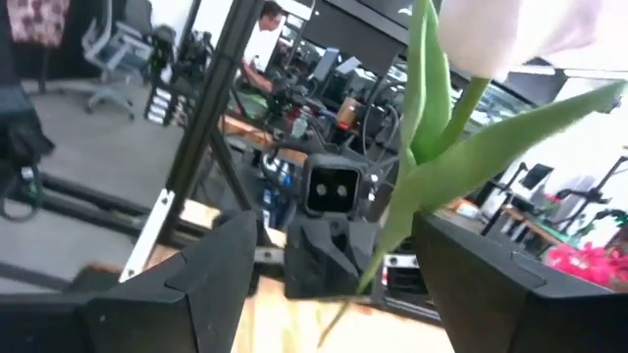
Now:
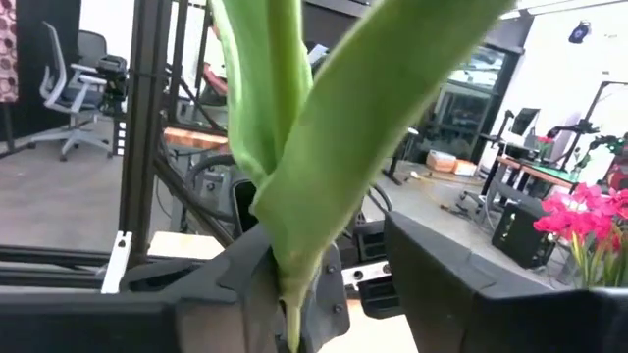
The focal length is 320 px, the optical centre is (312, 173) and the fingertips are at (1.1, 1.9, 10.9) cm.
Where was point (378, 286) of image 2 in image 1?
[404, 277]
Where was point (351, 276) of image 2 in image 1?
[389, 260]
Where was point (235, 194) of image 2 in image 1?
[310, 174]
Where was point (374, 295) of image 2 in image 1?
[399, 283]
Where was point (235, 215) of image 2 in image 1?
[305, 191]
